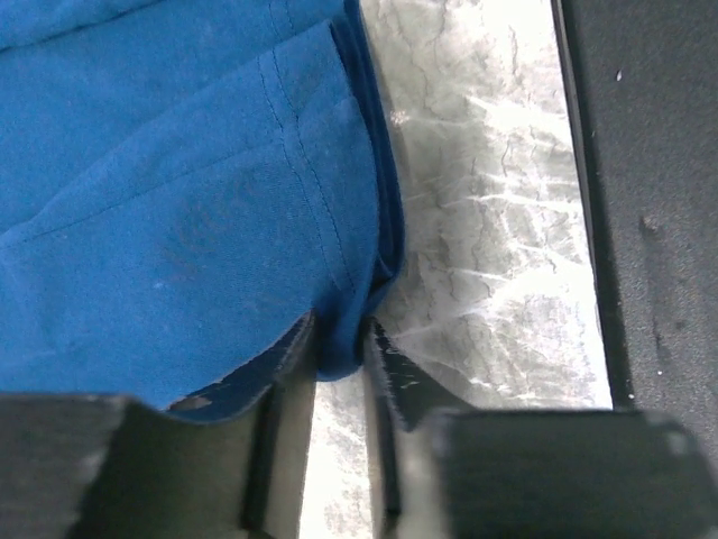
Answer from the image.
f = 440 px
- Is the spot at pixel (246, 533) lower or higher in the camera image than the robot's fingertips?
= lower
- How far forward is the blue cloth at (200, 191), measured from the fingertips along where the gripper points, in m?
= 0.040
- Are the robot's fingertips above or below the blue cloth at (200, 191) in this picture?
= below
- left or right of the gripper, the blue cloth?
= left
